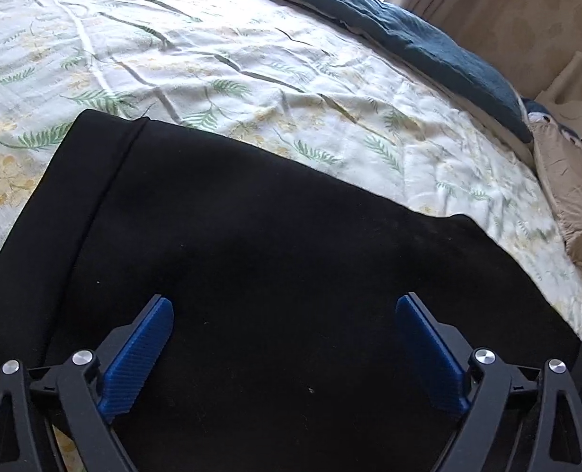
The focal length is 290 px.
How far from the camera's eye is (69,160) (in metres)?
0.111

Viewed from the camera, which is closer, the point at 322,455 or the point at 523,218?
the point at 322,455

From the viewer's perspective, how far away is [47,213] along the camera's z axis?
0.098 metres

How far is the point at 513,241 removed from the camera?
33.1 cm

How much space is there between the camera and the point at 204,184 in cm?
14.1

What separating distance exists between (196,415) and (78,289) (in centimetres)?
7.1

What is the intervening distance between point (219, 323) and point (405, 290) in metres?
0.110

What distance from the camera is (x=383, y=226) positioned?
0.184 meters

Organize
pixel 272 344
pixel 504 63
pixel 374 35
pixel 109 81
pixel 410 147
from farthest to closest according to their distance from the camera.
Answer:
pixel 504 63, pixel 374 35, pixel 410 147, pixel 109 81, pixel 272 344

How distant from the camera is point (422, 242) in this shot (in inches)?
7.59

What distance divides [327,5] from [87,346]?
77.2 centimetres

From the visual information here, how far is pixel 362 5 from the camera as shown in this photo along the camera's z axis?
1.792 ft

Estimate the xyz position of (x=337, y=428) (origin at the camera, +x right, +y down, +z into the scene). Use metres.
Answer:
(0.023, 0.094, 0.119)

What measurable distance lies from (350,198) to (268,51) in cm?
25.6

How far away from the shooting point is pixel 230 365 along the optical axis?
11.6 cm

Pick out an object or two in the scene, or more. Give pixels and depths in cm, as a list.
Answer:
- fern-print sheet (144,53): 22.4 cm
- dark teal blanket (357,10): 53.5 cm

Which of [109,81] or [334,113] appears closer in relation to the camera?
[109,81]

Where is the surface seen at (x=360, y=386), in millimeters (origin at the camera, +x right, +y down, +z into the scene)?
(36, 78, 134)
